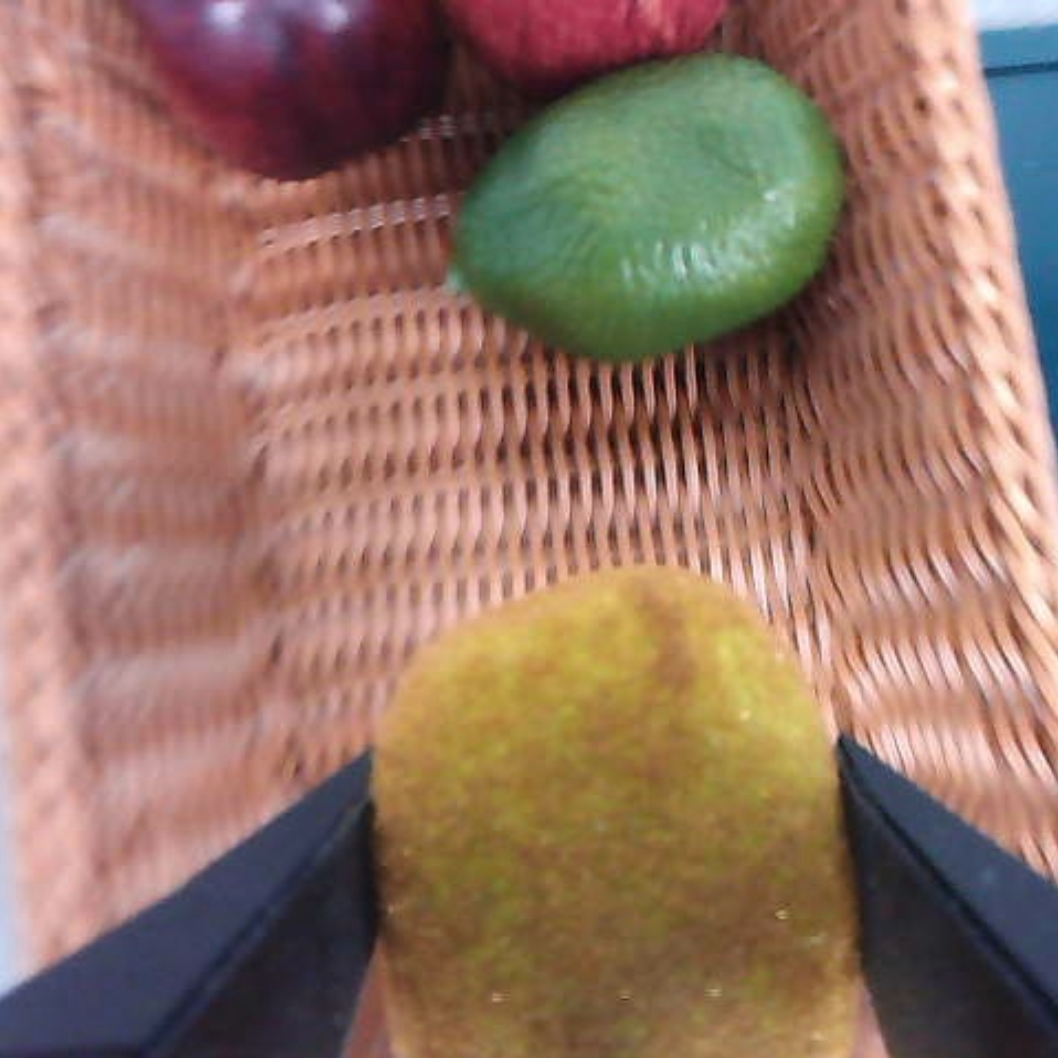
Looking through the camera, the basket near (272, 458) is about 23.7 cm away.
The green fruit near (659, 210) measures 5.6 cm across.
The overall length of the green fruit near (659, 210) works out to 8.1 cm.
